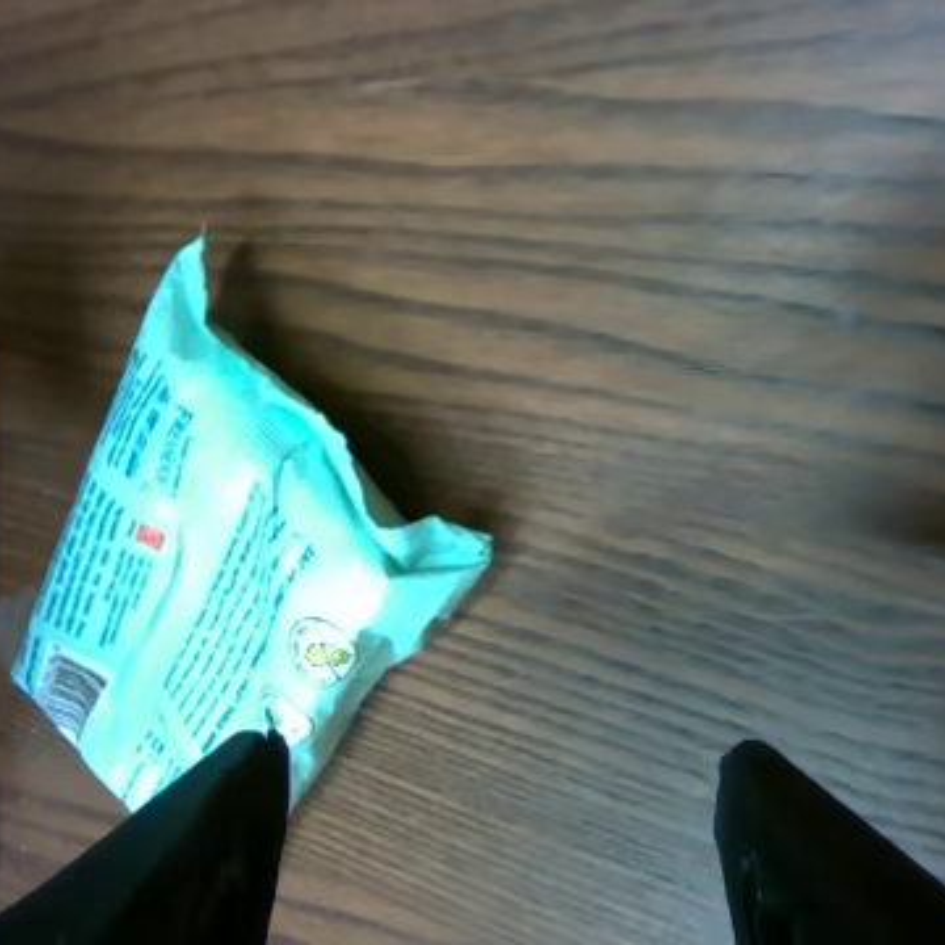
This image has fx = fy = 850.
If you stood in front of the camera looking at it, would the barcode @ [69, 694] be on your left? No
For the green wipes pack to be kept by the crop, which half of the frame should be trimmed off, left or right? Right
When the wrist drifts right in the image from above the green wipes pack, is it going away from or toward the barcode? Away from
